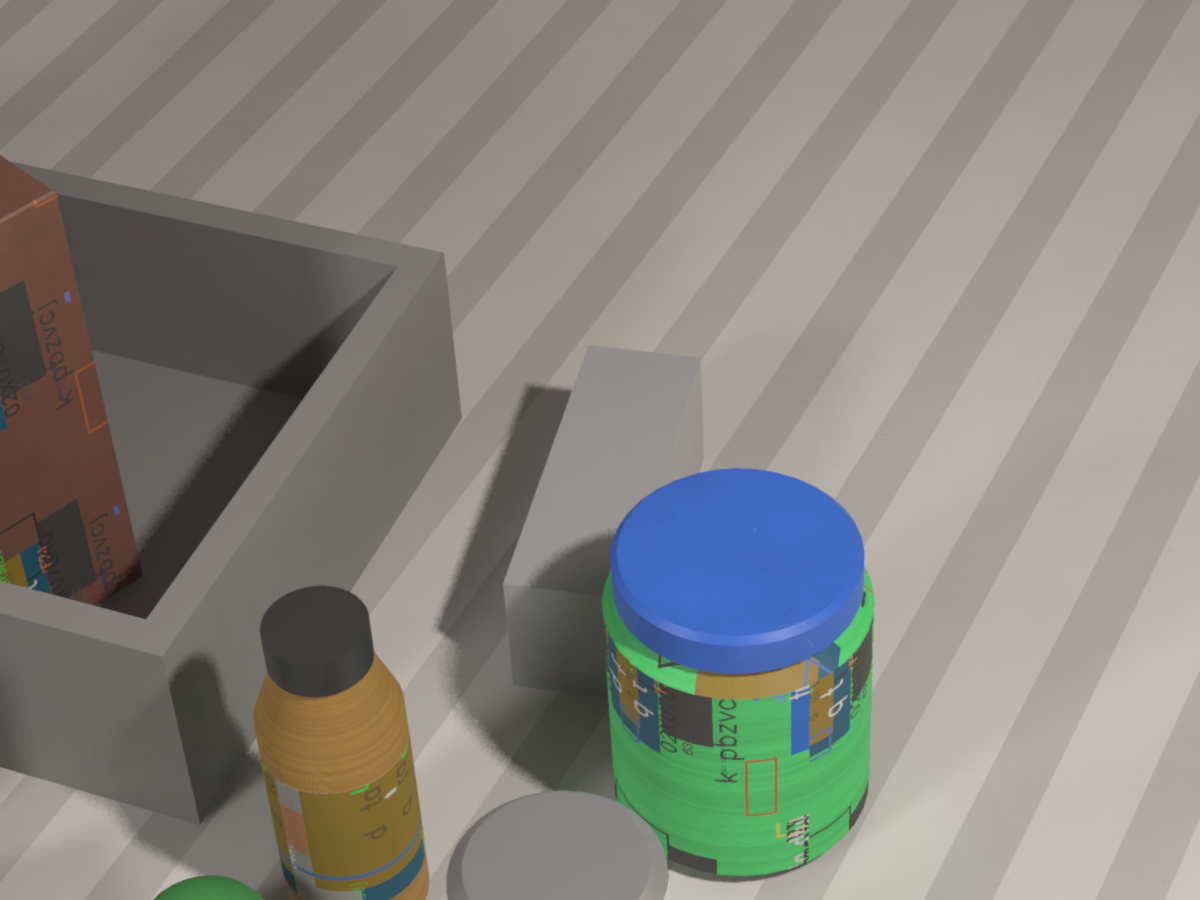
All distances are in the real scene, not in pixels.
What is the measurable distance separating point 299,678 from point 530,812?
102mm

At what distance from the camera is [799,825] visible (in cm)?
78.7

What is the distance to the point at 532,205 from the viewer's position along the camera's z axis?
1.058m

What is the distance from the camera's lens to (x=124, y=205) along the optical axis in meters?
0.944

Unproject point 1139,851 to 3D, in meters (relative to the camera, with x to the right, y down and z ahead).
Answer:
(0.161, 0.120, 0.805)

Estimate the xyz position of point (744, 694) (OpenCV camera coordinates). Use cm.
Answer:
(4.0, 6.8, 74.6)

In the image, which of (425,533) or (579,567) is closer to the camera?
(579,567)

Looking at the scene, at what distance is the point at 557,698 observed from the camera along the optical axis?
862mm

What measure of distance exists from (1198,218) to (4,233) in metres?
0.470

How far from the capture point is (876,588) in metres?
0.892

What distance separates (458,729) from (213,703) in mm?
81

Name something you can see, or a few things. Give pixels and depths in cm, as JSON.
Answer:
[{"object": "jar", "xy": [740, 669], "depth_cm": 74.3}]

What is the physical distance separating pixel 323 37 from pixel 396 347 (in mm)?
301

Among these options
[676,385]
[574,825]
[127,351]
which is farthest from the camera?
[127,351]

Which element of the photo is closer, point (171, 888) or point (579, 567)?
point (171, 888)

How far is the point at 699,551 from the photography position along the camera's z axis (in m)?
0.762

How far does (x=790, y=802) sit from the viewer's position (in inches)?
30.65

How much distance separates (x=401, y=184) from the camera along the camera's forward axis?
1.073 m
